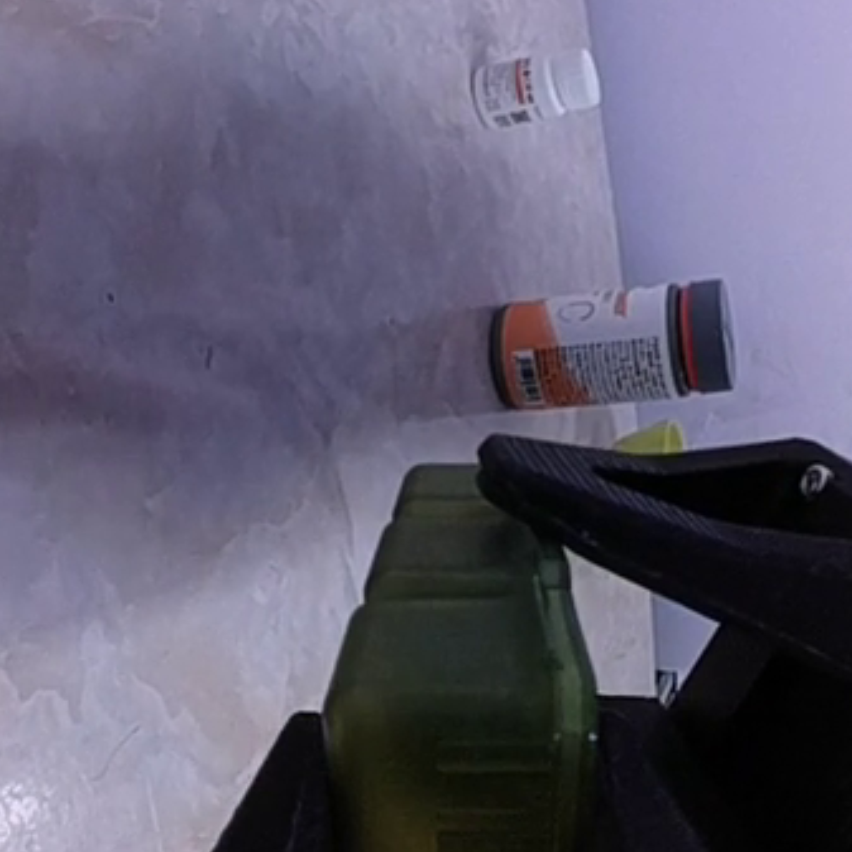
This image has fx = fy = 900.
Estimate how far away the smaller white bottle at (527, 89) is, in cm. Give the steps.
Physical span ≈ 6.1 cm
Endpoints: (476, 101), (595, 74)
Span in the image = √((595 - 476)² + (101 - 74)²) = 122 px
Distance = focal length · physical span / span in the image = 900 · 6.1 / 122 = 45.0 cm
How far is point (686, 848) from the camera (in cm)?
6.4
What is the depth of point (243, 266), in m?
0.242
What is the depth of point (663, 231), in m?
0.797
